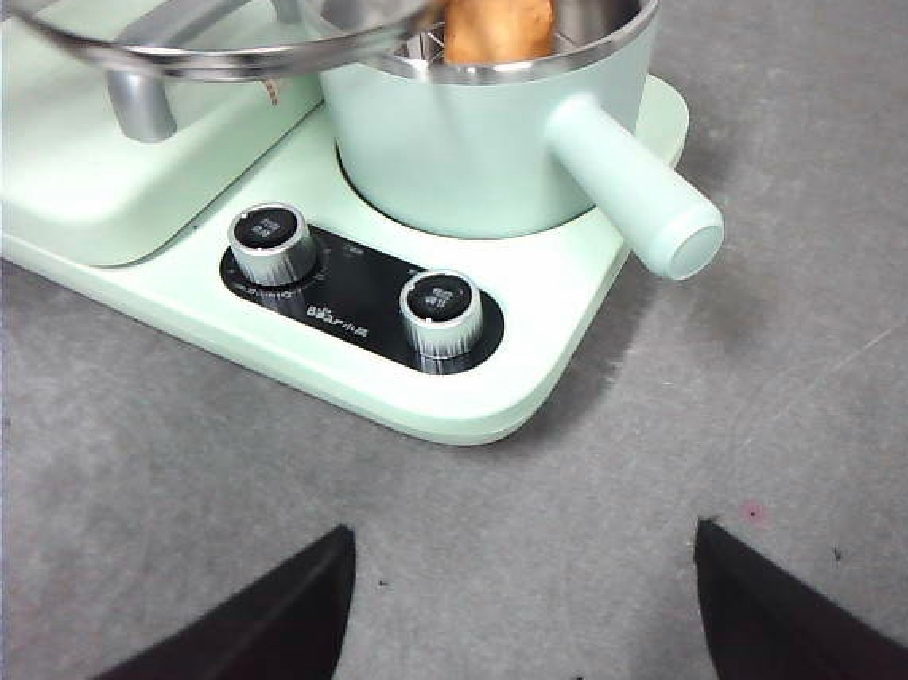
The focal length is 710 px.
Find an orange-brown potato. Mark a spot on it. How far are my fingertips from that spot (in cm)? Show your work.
Where the fingertips would meet: pixel (527, 547), depth ≈ 12.3 cm
Orange-brown potato: pixel (488, 29), depth ≈ 30.0 cm
Forward = object depth - fingertip depth = 30.0 - 12.3 = 17.7 cm
Right of the fingertips ≈ -1.5 cm
Down from the fingertips ≈ -17.4 cm
Total distance = √(forward² + right² + down²) = √(17.7² + (-1.5)² + (-17.4)²) = 24.9 cm
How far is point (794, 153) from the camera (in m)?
0.459
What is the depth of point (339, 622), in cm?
11.4
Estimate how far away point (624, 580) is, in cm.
29.9
